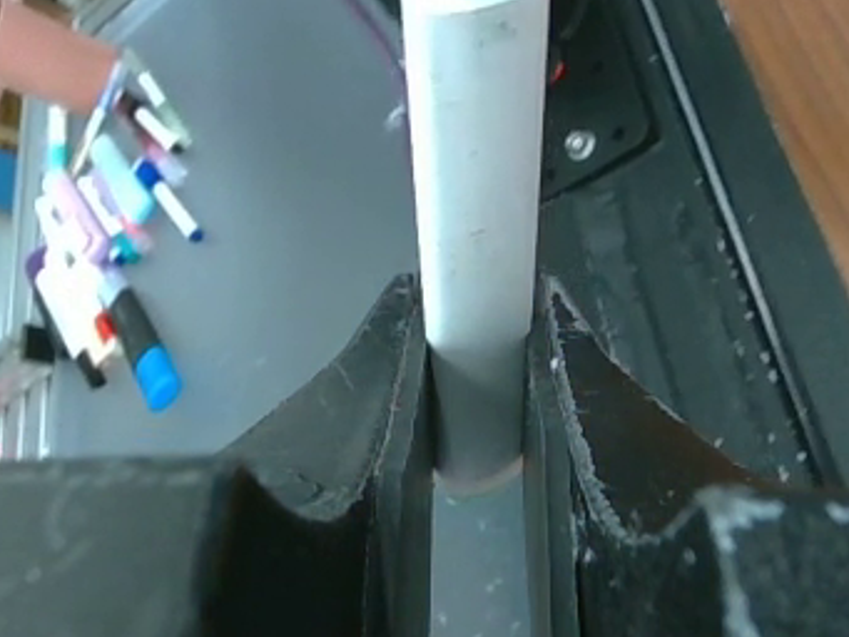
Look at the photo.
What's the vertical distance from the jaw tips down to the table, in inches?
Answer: 9.7
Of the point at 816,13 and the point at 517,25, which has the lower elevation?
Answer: point at 816,13
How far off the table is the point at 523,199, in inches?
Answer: 11.0
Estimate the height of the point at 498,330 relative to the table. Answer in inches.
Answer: 10.6
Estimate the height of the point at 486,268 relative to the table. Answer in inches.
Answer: 10.9
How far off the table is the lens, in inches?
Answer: 14.0
